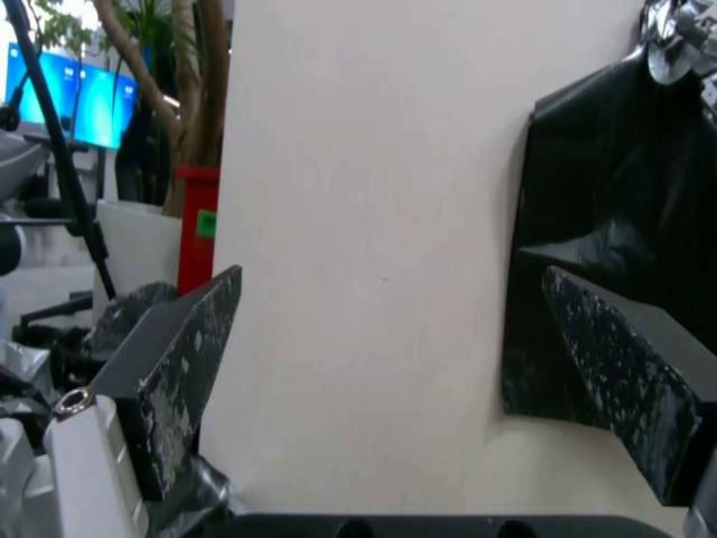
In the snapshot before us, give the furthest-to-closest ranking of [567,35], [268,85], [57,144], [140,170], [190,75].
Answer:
[140,170], [190,75], [57,144], [268,85], [567,35]

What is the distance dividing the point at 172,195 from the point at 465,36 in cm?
80.5

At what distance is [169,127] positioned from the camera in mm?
1029

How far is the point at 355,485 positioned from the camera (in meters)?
0.548

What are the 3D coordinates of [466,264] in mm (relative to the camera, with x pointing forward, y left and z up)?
(497, -146, 4)

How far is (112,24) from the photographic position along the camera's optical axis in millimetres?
946

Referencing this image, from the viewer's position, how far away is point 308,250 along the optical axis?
0.546 meters

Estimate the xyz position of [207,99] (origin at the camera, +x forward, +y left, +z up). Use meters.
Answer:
(0.921, 0.385, 0.320)

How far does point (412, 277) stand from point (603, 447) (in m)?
0.299

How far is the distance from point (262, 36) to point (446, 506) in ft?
1.919

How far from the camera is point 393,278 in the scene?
20.46 inches

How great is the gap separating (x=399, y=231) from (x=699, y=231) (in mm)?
341

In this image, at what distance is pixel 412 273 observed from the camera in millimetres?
514

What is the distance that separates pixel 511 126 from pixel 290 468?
49.2 cm

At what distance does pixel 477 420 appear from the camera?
505mm

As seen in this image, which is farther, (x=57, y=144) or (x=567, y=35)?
(x=57, y=144)

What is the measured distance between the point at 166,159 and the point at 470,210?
39.14 inches

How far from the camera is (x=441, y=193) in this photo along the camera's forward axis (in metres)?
0.500

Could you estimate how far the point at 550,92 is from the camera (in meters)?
0.464

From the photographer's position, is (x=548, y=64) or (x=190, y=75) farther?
(x=190, y=75)

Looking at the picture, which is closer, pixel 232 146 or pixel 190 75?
pixel 232 146

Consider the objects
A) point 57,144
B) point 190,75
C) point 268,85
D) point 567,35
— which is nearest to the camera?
point 567,35

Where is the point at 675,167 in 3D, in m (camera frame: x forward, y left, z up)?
(0.409, -0.357, 0.085)
